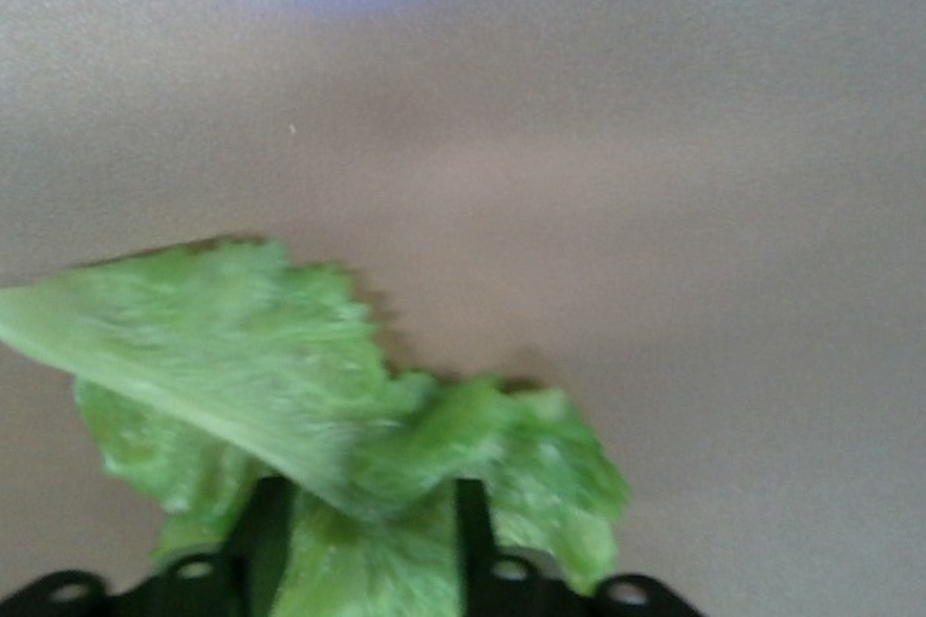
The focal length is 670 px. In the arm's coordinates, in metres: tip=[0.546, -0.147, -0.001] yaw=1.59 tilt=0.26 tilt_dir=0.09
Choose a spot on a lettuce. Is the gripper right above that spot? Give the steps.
Lettuce: at (227, 365)
Going straight down, the gripper lands at: (376, 517)
Error right in the image ≈ -0.028 m
Error up in the image ≈ 0.049 m
Image right, in the arm's axes = (cos(yaw), sin(yaw)) = (cos(1.59), sin(1.59)) = (-0.019, 1.000)
Image up, in the arm's axes = (-sin(yaw), cos(yaw)) = (-1.000, -0.019)
Move = error right × image right + error up × image up = -0.028 × (-0.019, 1.000) + 0.049 × (-1.000, -0.019) = (-0.048, -0.029) m
New position = tip + move = (0.546, -0.147) + (-0.048, -0.029) = (0.498, -0.176) m
Length of the move = √((-0.048)² + (-0.029)²) = 0.056 m
Lined up (within 0.02 m)? 0.056 ≥ 0.02, so no
